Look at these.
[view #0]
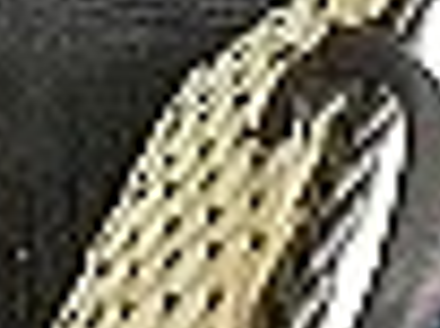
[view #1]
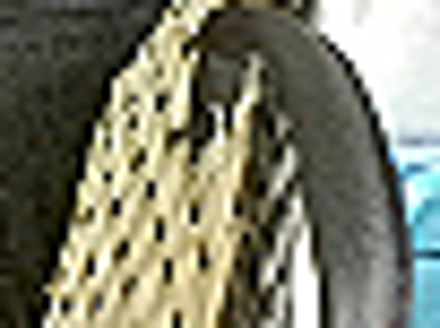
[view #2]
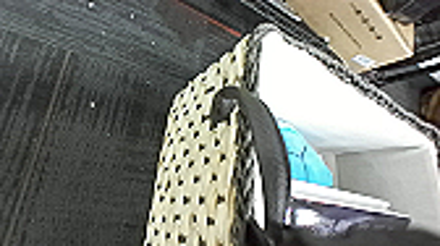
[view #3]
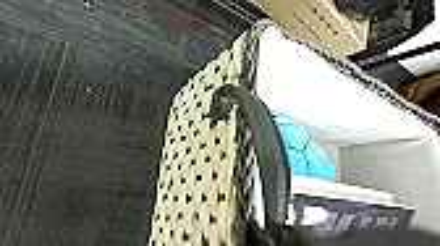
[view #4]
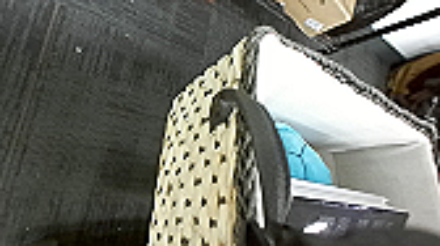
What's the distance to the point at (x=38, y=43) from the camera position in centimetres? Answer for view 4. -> 55.5
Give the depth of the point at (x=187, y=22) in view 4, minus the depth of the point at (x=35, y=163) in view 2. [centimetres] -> 35.1
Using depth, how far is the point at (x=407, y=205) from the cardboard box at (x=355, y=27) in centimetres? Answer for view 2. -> 41.1
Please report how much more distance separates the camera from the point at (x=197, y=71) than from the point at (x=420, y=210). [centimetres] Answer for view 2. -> 27.3
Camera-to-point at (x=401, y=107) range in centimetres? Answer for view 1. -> 30.1
